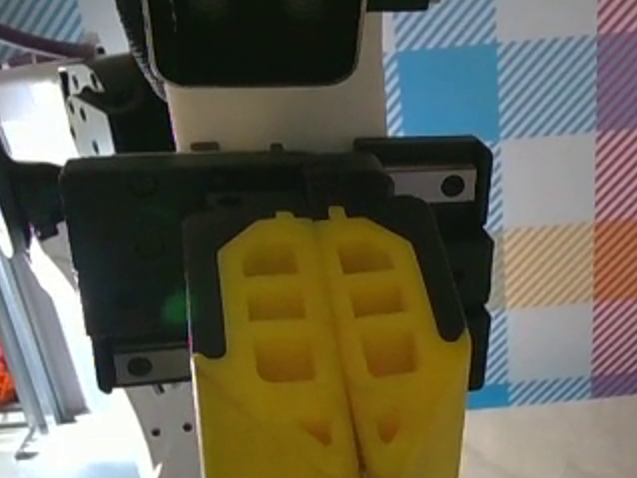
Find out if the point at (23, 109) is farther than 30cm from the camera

yes

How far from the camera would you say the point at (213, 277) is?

Roughly 14.9cm.

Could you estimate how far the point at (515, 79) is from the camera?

Its depth is about 67.8cm.

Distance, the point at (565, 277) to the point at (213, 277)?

I get 65.6cm.

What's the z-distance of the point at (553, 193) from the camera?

That's 71.6cm.

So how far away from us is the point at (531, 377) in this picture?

About 80.0cm from the camera.

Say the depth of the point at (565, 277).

The depth is 75.0cm.

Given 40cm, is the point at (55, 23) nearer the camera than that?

no

